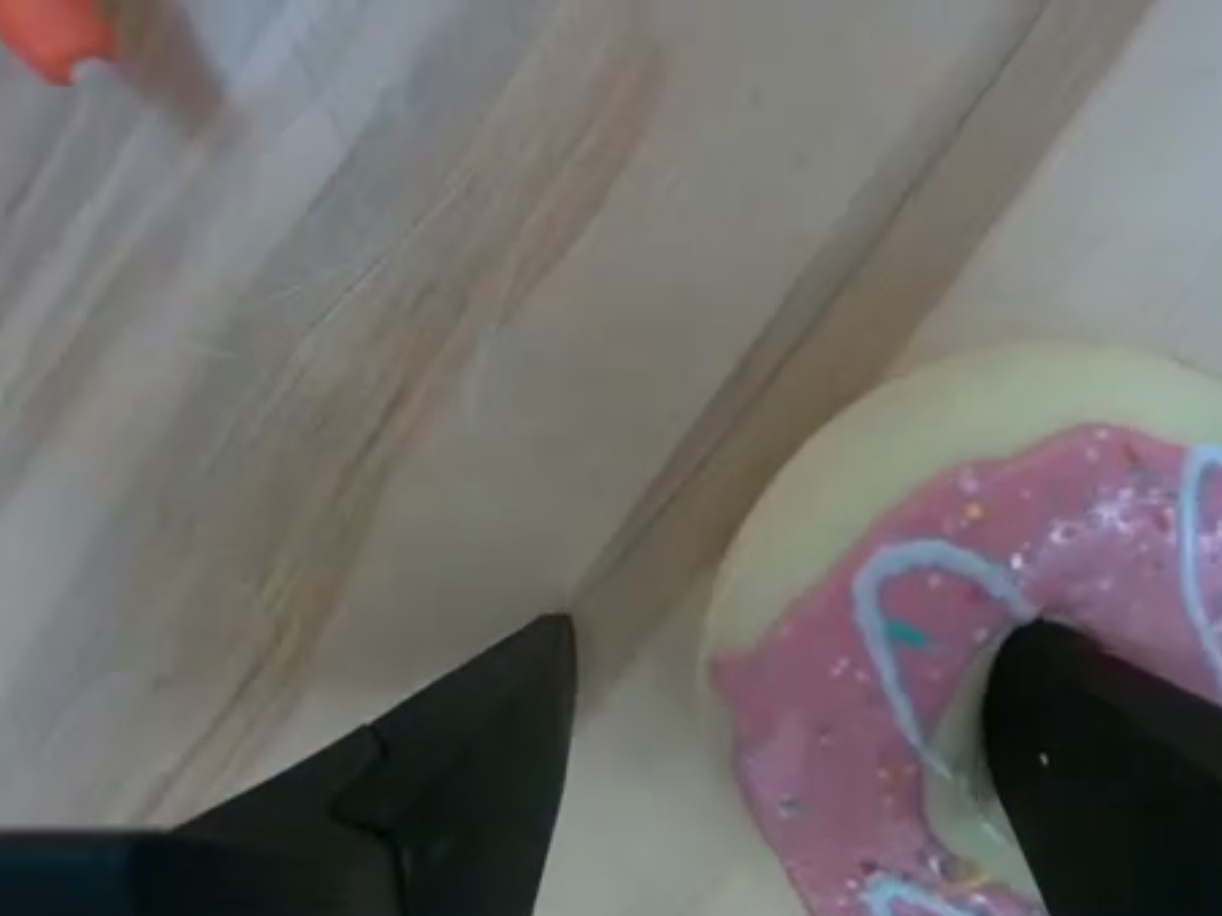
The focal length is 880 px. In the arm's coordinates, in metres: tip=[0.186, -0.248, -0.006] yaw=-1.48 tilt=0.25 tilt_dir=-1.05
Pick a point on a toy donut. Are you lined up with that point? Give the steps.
Toy donut: pixel (1087, 543)
Going straight down, the gripper lands at: (783, 648)
Gap right in the image ≈ 0.028 m
Gap up in the image ≈ 0.017 m
Image right, in the arm's axes = (cos(yaw), sin(yaw)) = (cos(-1.48), sin(-1.48)) = (0.091, -0.996)
Image up, in the arm's axes = (-sin(yaw), cos(yaw)) = (0.996, 0.091)
Move = gap right × image right + gap up × image up = 0.028 × (0.091, -0.996) + 0.017 × (0.996, 0.091) = (0.019, -0.026) m
Target = tip + move = (0.186, -0.248) + (0.019, -0.026) = (0.205, -0.274) m
Length of the move = √(0.019² + (-0.026)²) = 0.032 m
Lined up (within 0.02 m)? 0.032 ≥ 0.02, so no
